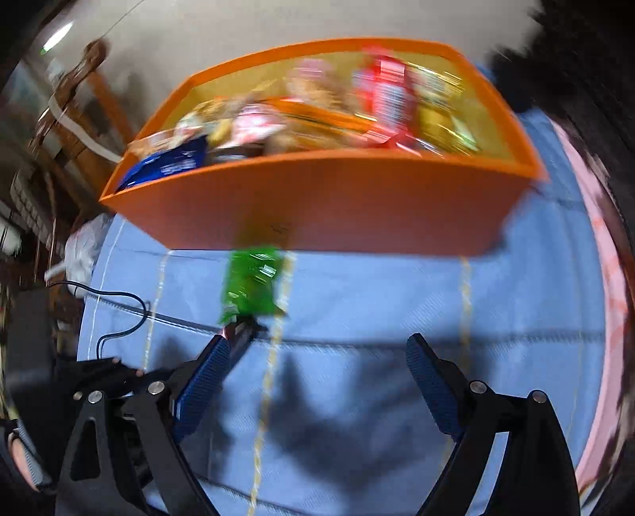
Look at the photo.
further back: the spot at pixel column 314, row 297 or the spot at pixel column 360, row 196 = spot at pixel column 314, row 297
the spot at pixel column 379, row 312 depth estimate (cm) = 17.9
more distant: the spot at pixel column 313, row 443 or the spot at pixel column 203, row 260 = spot at pixel column 203, row 260
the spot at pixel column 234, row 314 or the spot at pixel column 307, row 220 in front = spot at pixel column 307, row 220
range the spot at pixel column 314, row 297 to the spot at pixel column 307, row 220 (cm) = 6.7
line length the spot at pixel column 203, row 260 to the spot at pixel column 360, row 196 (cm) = 17.8
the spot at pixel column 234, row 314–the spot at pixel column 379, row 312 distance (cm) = 11.4
